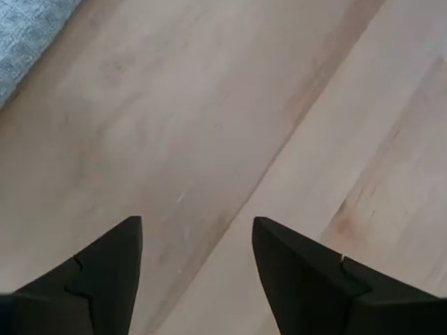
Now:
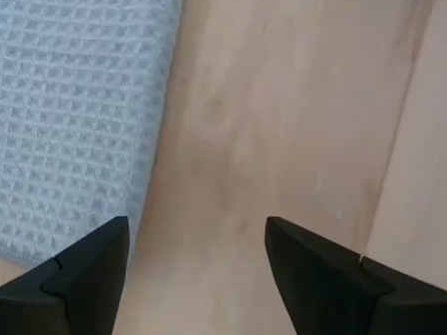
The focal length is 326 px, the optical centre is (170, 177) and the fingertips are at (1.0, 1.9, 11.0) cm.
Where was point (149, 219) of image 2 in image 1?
out of view
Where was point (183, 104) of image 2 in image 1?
[81, 49]
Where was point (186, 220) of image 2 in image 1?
[21, 180]
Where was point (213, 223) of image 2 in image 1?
[55, 195]
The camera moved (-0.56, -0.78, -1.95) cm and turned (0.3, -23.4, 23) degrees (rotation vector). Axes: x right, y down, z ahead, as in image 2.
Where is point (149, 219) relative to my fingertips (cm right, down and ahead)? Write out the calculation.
Same point in image 1: out of view, so can't triangulate
Depth ~ 15.3 cm
Right of the camera = (x - centre x) * depth / focal length = (149 - 170) * 15.3 / 326 = -1.0 cm
Down from the camera = (y - centre y) * depth / focal length = (219 - 177) * 15.3 / 326 = 2.0 cm
From the fingertips = (right, down, depth) - fingertips = (-1.0, 2.0, 15.3) - (1.0, 1.9, 11.0) = (-2.0, 0.1, 4.3) cm
Between the fingers? no
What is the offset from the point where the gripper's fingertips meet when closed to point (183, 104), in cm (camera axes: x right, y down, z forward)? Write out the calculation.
Same point in image 1: (81, 49)
Lens distortion: small
Without the rotation = (81, 49) rotated by (-0.3, 23.4, -23) degrees = (173, 74)
Shift in y = 74 - 104 = -30 px
Pixels from centre = 74 - 177 = -103 px
Depth = (focal length * move down - pixels from centre * move ahead) / shift = (326 * (-0.78) - (-103) * (-1.95)) / (-30) = (-254.28 - 200.85) / (-30) = -455.13 / (-30) = 15.2 cm
Right of the camera = (x - centre x) * depth / focal length = (183 - 170) * 15.2 / 326 = 0.6 cm
Down from the camera = (y - centre y) * depth / focal length = (104 - 177) * 15.2 / 326 = -3.4 cm
From the fingertips = (right, down, depth) - fingertips = (0.6, -3.4, 15.2) - (1.0, 1.9, 11.0) = (-0.4, -5.3, 4.2) cm
Between the fingers? no
